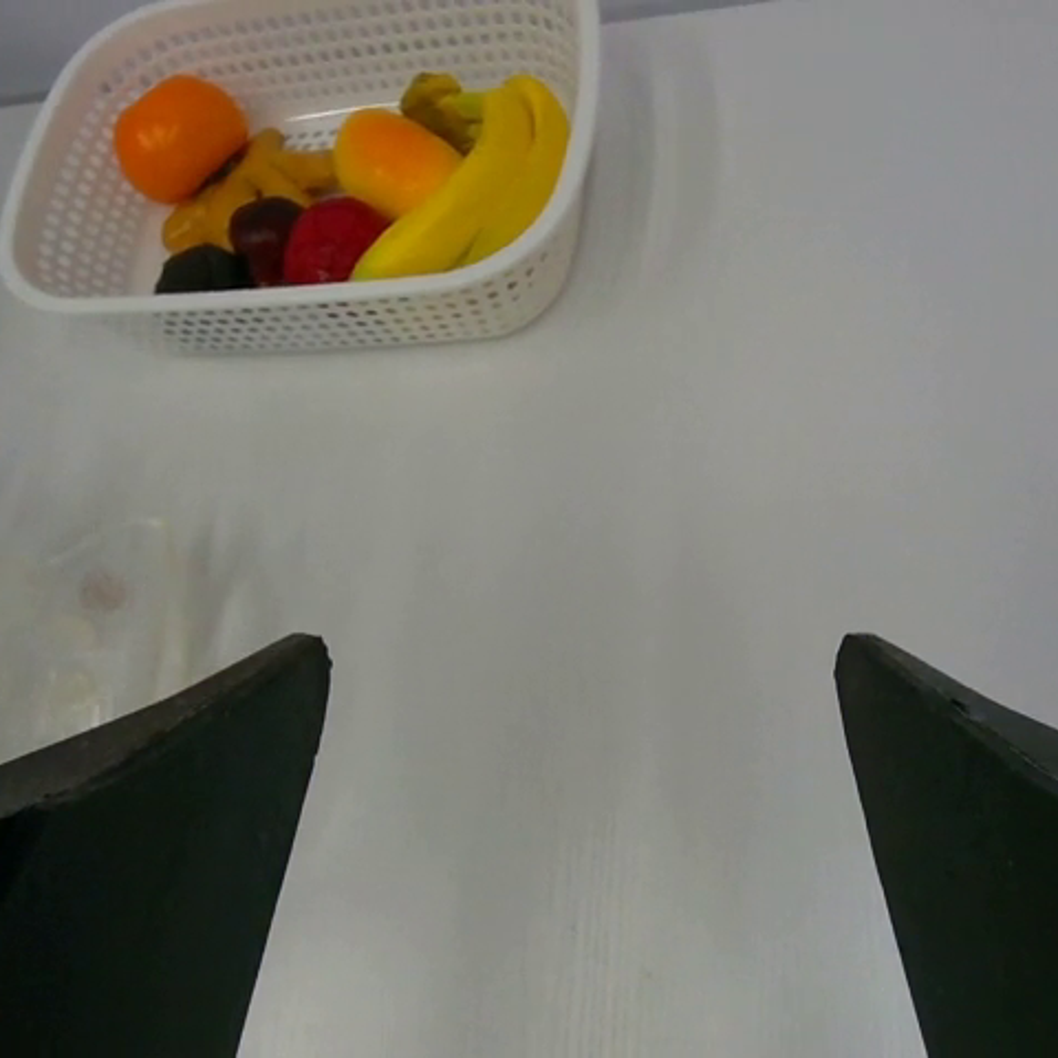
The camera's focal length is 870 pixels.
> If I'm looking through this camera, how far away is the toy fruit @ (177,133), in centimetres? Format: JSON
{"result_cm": 53.9}
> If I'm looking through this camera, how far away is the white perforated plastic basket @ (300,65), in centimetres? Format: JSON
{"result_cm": 57.3}
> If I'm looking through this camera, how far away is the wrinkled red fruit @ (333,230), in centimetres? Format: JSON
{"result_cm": 47.9}
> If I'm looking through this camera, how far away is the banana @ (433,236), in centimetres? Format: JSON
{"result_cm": 46.0}
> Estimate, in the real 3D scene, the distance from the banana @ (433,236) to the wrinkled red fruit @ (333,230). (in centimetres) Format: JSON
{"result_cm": 6.3}
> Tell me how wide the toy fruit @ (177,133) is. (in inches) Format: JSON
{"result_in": 3.3}
